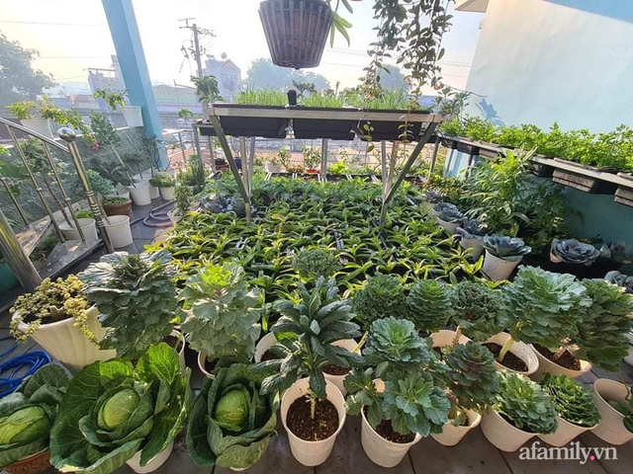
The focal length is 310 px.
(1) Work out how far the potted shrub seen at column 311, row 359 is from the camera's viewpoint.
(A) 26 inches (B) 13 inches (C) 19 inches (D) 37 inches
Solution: D
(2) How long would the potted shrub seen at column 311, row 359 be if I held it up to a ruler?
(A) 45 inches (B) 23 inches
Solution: B
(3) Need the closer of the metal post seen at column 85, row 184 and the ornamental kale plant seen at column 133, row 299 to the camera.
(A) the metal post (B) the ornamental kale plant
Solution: B
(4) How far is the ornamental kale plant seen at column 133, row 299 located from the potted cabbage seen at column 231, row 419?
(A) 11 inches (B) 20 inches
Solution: B
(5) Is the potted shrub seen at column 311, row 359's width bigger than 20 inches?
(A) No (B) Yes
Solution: A
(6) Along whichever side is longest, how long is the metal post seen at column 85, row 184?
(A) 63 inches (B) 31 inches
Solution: B
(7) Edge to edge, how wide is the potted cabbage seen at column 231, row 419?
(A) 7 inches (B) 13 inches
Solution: B
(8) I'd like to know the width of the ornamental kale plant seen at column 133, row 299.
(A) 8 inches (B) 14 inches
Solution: B
